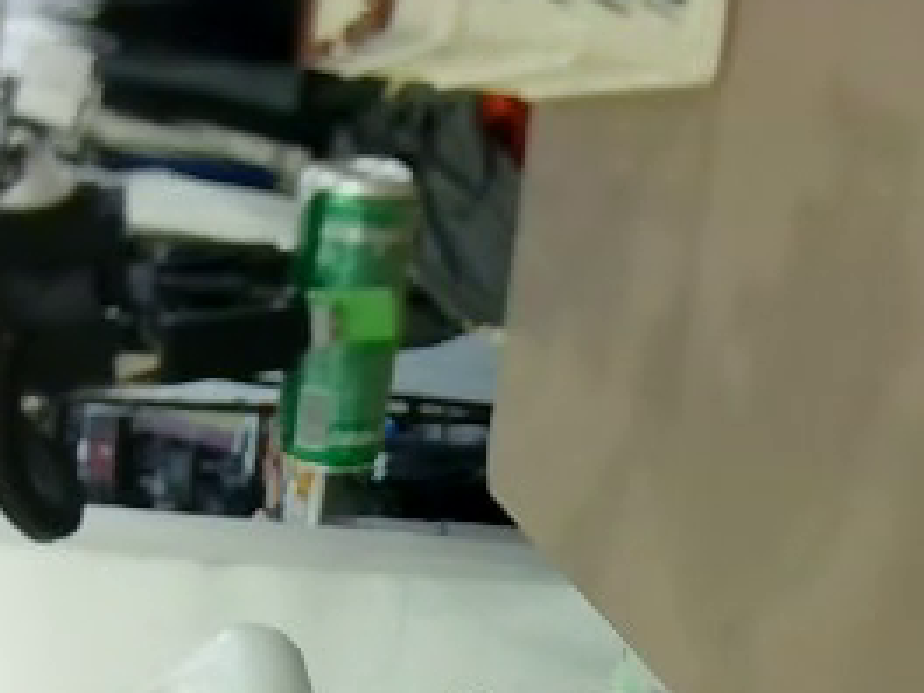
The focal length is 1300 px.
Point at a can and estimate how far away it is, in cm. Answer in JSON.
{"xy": [358, 201], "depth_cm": 55.0}
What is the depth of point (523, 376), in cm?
106.2
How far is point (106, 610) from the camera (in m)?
1.749
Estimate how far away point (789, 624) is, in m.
0.598
